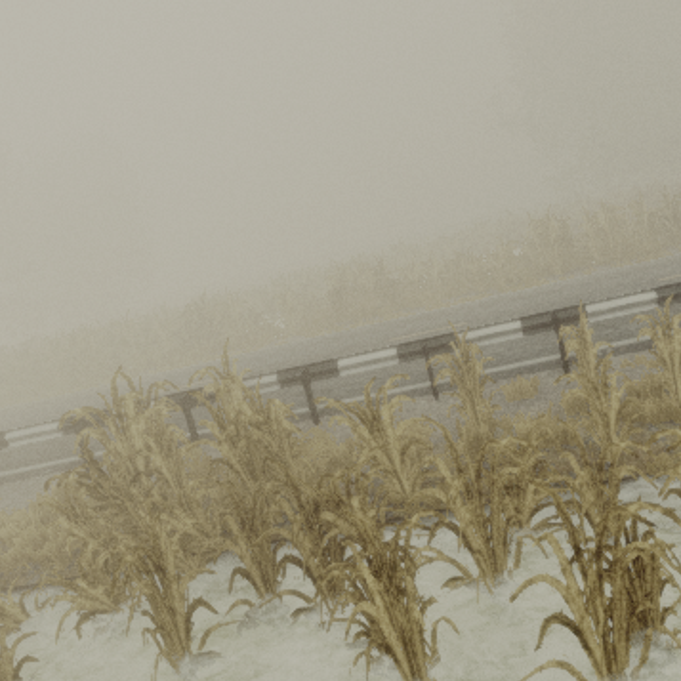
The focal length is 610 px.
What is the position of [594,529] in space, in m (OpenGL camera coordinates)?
(2.26, -1.65, -5.44)

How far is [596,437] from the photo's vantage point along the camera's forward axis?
6.26 metres

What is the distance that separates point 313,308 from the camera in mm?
21985

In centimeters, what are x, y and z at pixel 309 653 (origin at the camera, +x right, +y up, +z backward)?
(-26, -287, -594)

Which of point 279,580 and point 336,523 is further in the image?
point 279,580

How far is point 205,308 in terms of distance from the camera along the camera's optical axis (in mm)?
21821

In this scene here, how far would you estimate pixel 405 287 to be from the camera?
829 inches

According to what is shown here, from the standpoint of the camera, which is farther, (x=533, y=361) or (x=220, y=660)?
(x=533, y=361)

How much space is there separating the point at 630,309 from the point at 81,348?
18112 millimetres

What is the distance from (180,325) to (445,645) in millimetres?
18329

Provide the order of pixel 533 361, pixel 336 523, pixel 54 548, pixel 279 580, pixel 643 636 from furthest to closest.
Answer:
pixel 533 361 → pixel 54 548 → pixel 279 580 → pixel 336 523 → pixel 643 636

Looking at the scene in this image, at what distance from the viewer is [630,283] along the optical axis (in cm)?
1294

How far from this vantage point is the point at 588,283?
1434cm

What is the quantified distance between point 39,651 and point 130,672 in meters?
1.33

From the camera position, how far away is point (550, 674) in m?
4.88

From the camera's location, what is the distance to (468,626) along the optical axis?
5666 mm

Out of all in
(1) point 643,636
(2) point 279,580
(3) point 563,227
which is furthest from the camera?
(3) point 563,227

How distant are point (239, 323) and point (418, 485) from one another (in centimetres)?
1546

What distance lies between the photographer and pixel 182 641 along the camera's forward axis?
18.0 ft

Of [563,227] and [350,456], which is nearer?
[350,456]

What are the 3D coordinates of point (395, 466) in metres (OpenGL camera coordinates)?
(0.54, -1.15, -5.80)

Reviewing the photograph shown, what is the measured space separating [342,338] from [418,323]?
2.06 meters
